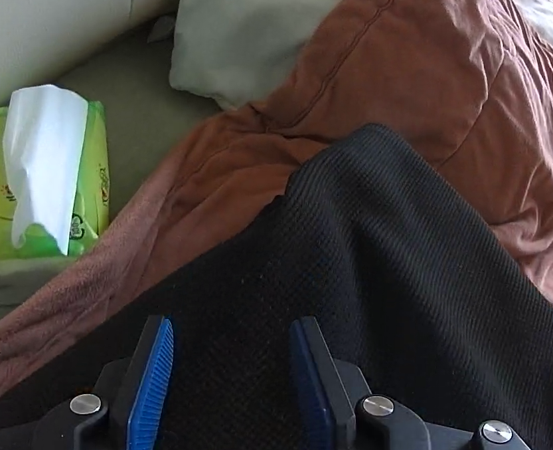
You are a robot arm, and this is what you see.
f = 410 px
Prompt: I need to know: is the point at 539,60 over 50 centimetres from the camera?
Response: yes

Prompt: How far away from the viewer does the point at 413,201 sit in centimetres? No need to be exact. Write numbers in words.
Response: twenty centimetres

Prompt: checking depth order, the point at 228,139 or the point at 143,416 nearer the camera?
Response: the point at 143,416

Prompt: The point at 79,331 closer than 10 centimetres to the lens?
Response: no

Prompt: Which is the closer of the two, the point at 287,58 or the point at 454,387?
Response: the point at 454,387

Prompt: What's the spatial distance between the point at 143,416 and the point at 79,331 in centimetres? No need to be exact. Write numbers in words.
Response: fourteen centimetres

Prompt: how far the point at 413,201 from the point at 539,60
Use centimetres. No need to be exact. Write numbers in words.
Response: sixty-seven centimetres

